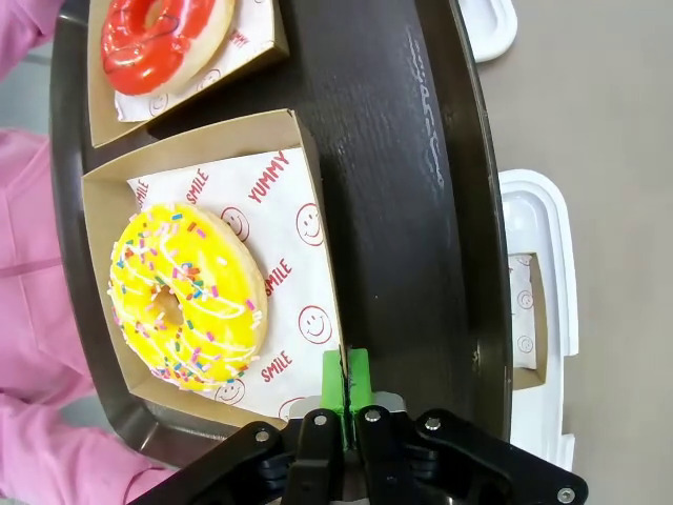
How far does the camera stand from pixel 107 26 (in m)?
0.160

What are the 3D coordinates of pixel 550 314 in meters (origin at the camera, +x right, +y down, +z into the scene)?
(0.198, 0.052, 0.312)

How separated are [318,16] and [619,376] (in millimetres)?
424

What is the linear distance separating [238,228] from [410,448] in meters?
0.118

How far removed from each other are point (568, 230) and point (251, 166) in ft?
0.904

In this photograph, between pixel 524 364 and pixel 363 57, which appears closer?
pixel 363 57

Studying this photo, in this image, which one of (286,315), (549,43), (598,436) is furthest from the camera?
(598,436)

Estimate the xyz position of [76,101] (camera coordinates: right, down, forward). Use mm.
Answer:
(-199, -120, 225)

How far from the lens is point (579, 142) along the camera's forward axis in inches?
11.71

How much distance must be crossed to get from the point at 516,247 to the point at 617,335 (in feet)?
0.501

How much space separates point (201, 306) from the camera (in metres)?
0.158

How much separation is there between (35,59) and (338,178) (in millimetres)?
1898

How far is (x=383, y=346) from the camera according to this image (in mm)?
167

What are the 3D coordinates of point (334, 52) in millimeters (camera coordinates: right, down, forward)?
(-1, -90, 149)

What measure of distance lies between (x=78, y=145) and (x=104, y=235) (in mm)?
101

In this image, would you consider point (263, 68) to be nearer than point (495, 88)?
Yes

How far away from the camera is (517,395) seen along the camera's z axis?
1.141 ft

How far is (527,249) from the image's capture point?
1.039 feet

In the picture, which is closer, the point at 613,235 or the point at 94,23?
the point at 94,23

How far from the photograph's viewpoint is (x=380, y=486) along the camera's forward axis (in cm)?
7.3

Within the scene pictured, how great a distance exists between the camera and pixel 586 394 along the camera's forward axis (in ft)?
1.077

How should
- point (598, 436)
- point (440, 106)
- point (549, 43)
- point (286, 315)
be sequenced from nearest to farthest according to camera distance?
point (440, 106), point (286, 315), point (549, 43), point (598, 436)

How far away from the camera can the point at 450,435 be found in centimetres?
9.3
